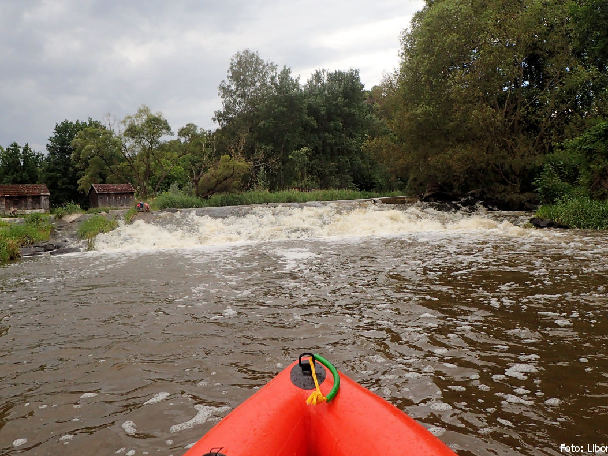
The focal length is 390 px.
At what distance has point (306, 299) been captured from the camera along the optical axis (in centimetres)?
439

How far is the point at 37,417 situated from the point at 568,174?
1546cm

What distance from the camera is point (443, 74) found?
637 inches

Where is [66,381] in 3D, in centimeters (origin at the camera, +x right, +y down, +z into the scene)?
(-163, 105, 264)

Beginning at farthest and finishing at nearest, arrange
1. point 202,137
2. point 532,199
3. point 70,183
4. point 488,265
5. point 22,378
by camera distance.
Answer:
point 70,183 → point 202,137 → point 532,199 → point 488,265 → point 22,378

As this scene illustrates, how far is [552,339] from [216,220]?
35.1ft

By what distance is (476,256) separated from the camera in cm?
666

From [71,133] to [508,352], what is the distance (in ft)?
139

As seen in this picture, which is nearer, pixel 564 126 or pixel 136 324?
pixel 136 324

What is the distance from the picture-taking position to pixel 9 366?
292cm

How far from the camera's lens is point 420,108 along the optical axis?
16017 millimetres

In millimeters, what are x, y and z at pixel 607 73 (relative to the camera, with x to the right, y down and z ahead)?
(10266, -5226, 13181)

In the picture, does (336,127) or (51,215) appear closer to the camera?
(51,215)

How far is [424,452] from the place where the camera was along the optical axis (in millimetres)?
1284

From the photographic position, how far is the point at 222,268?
6.53 meters

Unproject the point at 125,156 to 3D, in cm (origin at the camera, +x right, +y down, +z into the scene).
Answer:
(-1049, -423, 2257)

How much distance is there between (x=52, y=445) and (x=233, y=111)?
29.8 m

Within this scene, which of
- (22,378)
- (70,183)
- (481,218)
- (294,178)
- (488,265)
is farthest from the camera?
(70,183)

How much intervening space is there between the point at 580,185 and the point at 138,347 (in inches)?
530

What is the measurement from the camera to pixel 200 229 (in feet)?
38.2

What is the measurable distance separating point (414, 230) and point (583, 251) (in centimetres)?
512

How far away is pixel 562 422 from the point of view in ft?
6.31

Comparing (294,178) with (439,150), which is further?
(294,178)
